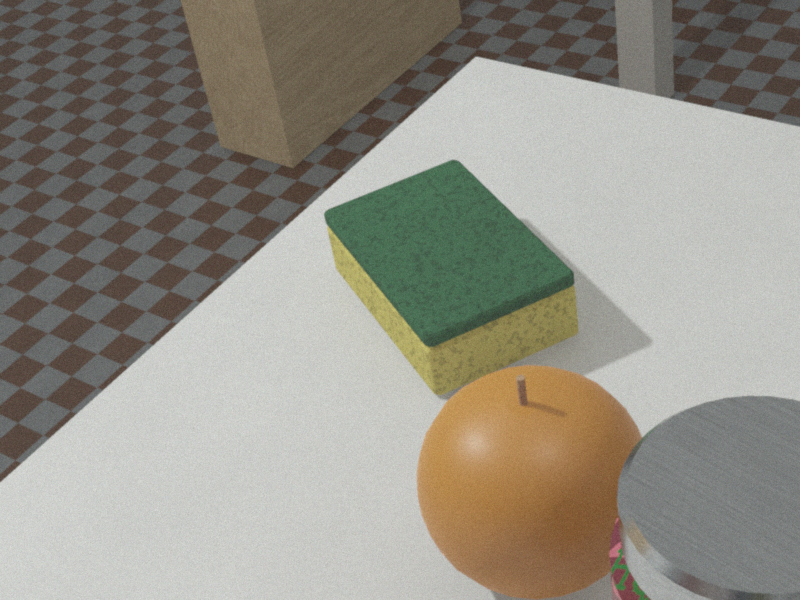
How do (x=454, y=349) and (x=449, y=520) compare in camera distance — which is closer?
(x=449, y=520)

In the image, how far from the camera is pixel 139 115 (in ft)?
8.182

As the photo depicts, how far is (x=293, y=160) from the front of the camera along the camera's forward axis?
2274mm

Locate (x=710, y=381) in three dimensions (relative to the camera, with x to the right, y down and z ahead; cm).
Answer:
(11.0, 2.9, 49.0)

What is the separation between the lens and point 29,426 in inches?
74.19

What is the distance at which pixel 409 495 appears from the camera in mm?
469

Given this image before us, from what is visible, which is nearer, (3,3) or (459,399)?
(459,399)

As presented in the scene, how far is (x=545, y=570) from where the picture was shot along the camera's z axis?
39.4 centimetres

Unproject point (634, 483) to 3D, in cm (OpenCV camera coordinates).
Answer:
(4.7, 3.7, 27.7)

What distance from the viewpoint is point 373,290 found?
525 mm

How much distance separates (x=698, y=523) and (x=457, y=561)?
0.150 meters

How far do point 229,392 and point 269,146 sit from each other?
1.788 meters

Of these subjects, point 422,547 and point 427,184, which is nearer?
point 422,547

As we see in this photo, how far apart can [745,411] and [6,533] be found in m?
0.293

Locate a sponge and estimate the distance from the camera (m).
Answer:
(452, 275), 0.508 m

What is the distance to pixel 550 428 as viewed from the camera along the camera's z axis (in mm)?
393

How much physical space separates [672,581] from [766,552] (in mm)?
18

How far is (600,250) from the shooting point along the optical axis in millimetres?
556
